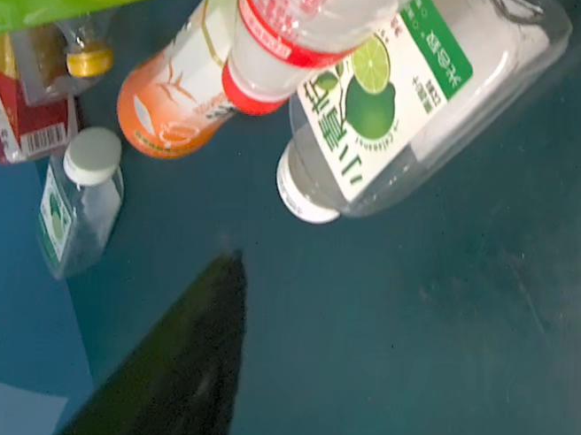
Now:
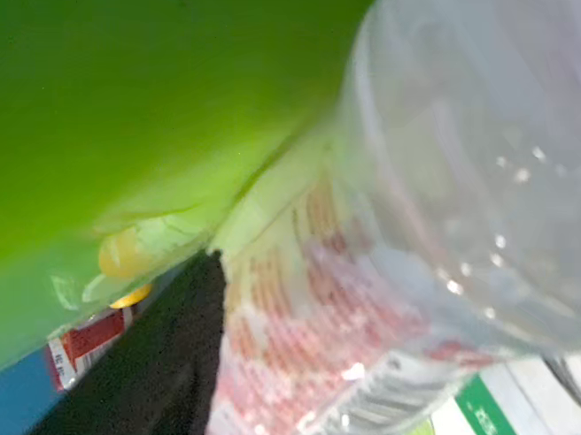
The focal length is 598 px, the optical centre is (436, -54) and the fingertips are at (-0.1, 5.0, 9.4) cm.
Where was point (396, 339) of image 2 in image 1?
out of view
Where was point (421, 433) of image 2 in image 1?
[374, 71]
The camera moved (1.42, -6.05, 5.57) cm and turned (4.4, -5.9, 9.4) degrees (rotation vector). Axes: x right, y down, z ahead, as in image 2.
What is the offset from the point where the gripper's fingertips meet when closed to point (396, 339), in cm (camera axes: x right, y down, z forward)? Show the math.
Match in image 1: out of view, so can't triangulate
Estimated depth ~ 7.9 cm
Right of the camera ~ -0.5 cm
Down from the camera ~ 4.9 cm
Offset = (right, down, depth) - fingertips = (-0.5, 4.9, 7.9) - (-0.1, 5.0, 9.4) = (-0.4, -0.1, -1.5) cm
Between the fingers? yes
